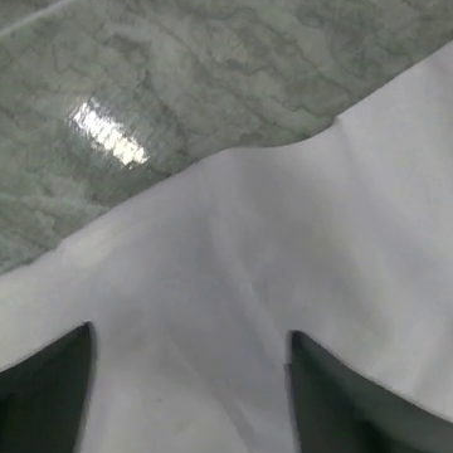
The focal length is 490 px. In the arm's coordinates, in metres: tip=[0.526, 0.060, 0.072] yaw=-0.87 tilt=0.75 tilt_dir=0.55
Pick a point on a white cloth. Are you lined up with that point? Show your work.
White cloth: at (433, 234)
Going straight down, the gripper lands at: (178, 306)
Error right in the image ≈ 0.106 m
Error up in the image ≈ 0.030 m
Image right, in the arm's axes = (cos(yaw), sin(yaw)) = (cos(-0.87), sin(-0.87)) = (0.645, -0.764)
Image up, in the arm's axes = (-sin(yaw), cos(yaw)) = (0.764, 0.645)
Move = error right × image right + error up × image up = 0.106 × (0.645, -0.764) + 0.030 × (0.764, 0.645) = (0.091, -0.062) m
Target = tip + move = (0.526, 0.060) + (0.091, -0.062) = (0.617, -0.002) m
Length of the move = √(0.091² + (-0.062)²) = 0.110 m
Lined up (within 0.02 m)? 0.110 ≥ 0.02, so no
